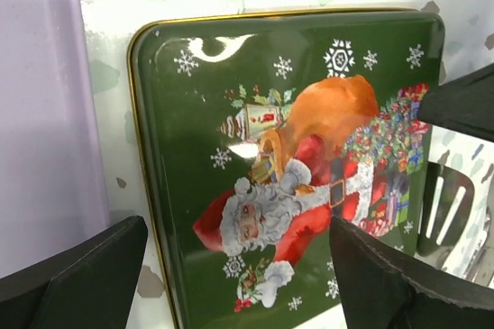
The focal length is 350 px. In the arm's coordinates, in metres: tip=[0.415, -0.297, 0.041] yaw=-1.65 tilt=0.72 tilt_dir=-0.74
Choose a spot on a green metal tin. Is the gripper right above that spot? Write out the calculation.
Green metal tin: at (252, 159)
Going straight down, the gripper lands at: (227, 216)
Gap right in the image ≈ 0.012 m
Gap up in the image ≈ 0.025 m
Image right, in the arm's axes = (cos(yaw), sin(yaw)) = (cos(-1.65), sin(-1.65)) = (-0.079, -0.997)
Image up, in the arm's axes = (-sin(yaw), cos(yaw)) = (0.997, -0.079)
Move = gap right × image right + gap up × image up = 0.012 × (-0.079, -0.997) + 0.025 × (0.997, -0.079) = (0.024, -0.014) m
Goal = tip + move = (0.415, -0.297) + (0.024, -0.014) = (0.439, -0.311) m
Distance to move = √(0.024² + (-0.014)²) = 0.028 m
Lined up (within 0.02 m)? 0.028 ≥ 0.02, so no
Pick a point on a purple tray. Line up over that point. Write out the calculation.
Purple tray: at (34, 199)
Going straight down, the gripper lands at: (227, 216)
Gap right in the image ≈ -0.073 m
Gap up in the image ≈ 0.016 m
Image right, in the arm's axes = (cos(yaw), sin(yaw)) = (cos(-1.65), sin(-1.65)) = (-0.079, -0.997)
Image up, in the arm's axes = (-sin(yaw), cos(yaw)) = (0.997, -0.079)
Move = gap right × image right + gap up × image up = -0.073 × (-0.079, -0.997) + 0.016 × (0.997, -0.079) = (0.022, 0.072) m
Goal = tip + move = (0.415, -0.297) + (0.022, 0.072) = (0.437, -0.225) m
Distance to move = √(0.022² + 0.072²) = 0.075 m
Lined up already (within 0.02 m)? 0.075 ≥ 0.02, so no
